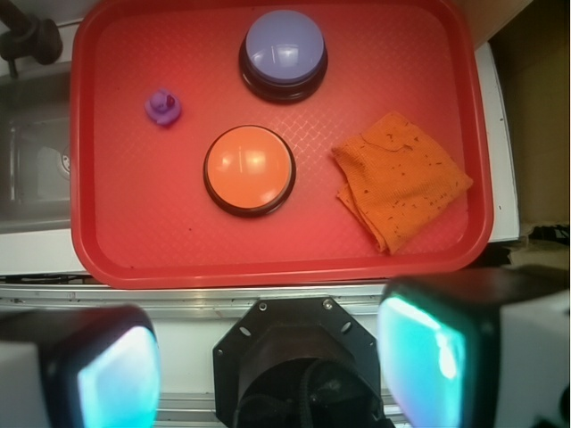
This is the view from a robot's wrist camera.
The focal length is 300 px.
the tiny purple rubber duck at (163, 108) camera range (meters) = 0.271
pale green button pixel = Not visible
folded orange cloth (x, y) = (402, 178)
pixel of the purple button = (284, 54)
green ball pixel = Not in the image
